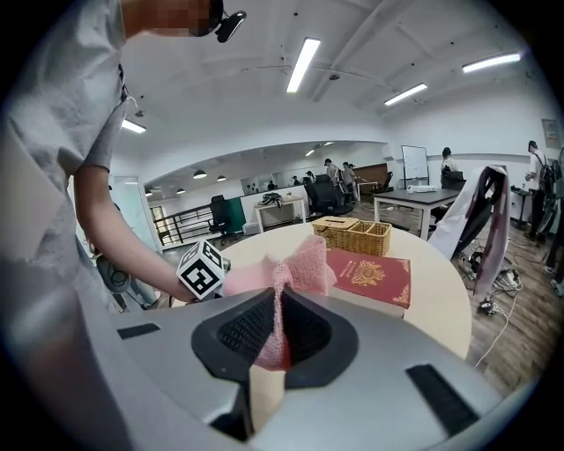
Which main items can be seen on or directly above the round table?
A pink cloth, a dark red book with gold decoration, and a woven basket with compartments are visible.
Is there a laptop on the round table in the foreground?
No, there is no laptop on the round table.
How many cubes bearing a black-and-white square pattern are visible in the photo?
One such cube is visible.
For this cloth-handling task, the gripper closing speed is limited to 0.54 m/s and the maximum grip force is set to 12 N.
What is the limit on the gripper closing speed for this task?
0.54 m/s
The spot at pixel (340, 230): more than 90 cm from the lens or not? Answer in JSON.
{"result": false}
